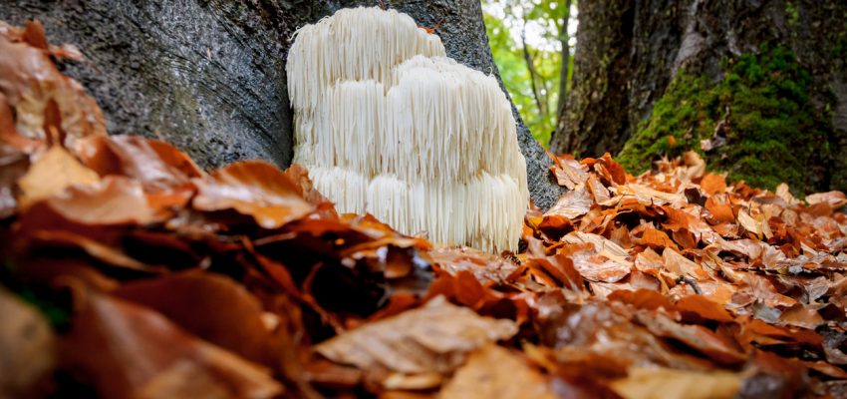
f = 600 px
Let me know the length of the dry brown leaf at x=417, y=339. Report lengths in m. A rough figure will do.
~0.09 m.
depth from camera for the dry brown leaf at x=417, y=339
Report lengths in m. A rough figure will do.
~0.28 m.
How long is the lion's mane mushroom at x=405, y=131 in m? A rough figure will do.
~0.23 m.
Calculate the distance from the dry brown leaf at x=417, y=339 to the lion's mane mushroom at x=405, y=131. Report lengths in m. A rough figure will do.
~0.20 m.
